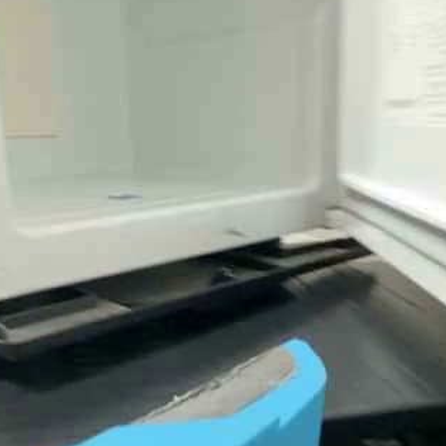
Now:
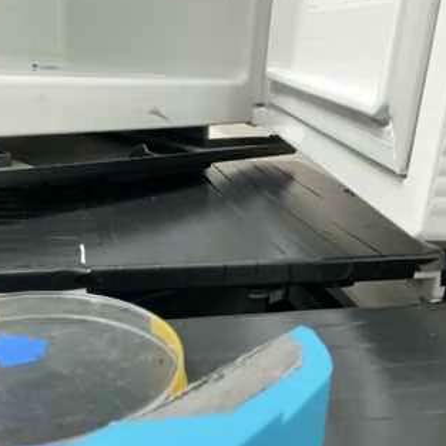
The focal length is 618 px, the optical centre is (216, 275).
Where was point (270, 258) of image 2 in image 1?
[383, 401]
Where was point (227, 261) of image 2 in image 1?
[339, 409]
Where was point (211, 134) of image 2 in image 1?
[286, 241]
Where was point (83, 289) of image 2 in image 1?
out of view
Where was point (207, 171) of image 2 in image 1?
[287, 283]
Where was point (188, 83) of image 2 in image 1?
[262, 198]
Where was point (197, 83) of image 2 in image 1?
[270, 197]
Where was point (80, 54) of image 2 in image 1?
[146, 170]
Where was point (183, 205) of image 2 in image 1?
[272, 332]
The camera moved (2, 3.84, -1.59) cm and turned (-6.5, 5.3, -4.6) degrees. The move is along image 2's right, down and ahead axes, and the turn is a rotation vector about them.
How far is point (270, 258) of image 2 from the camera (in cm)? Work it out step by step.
Same point in image 1: (383, 401)
Lens distortion: small
With the camera's turn undone = (383, 401) rotated by (6.5, -5.3, 4.6) degrees = (313, 338)
Parallax in y = 338 - 258 = 80 px
Pixels from centre = 338 - 275 = 63 px
Depth = (focal length * move down - pixels from centre * move ahead) / parallax = (618 * 3.84 - 63 * (-1.59)) / 80 = (2373.12 - (-100.17)) / 80 = 2473.29 / 80 = 30.9 cm
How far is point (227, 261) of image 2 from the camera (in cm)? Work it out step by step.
Same point in image 1: (339, 409)
Lens distortion: small
With the camera's turn undone = (339, 409) rotated by (6.5, -5.3, 4.6) degrees = (271, 343)
Parallax in y = 343 - 261 = 82 px
Pixels from centre = 343 - 275 = 68 px
Depth = (focal length * move down - pixels from centre * move ahead) / parallax = (618 * 3.84 - 68 * (-1.59)) / 82 = (2373.12 - (-108.12)) / 82 = 2481.24 / 82 = 30.3 cm
